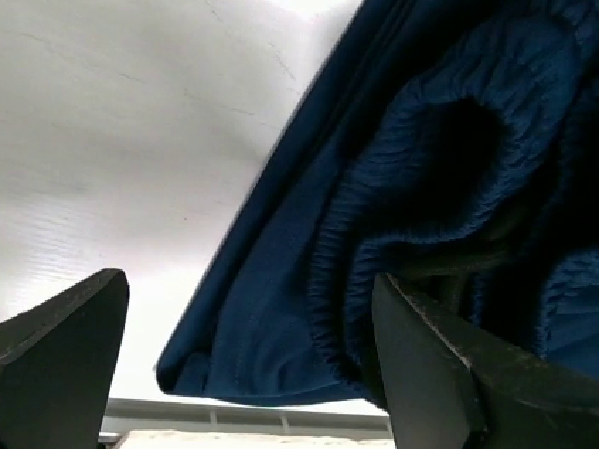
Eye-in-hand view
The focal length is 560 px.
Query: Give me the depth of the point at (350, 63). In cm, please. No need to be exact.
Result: 15 centimeters
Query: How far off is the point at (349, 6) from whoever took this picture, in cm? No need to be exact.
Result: 14 centimeters
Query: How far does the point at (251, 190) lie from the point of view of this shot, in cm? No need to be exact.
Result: 18 centimeters
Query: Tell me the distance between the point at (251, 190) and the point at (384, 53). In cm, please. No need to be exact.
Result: 6 centimeters
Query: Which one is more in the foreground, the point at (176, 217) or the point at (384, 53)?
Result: The point at (384, 53)
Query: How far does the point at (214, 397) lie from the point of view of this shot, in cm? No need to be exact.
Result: 26 centimeters
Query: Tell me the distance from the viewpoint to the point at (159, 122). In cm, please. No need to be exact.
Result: 16 centimeters
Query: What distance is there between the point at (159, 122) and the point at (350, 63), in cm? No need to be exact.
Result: 6 centimeters
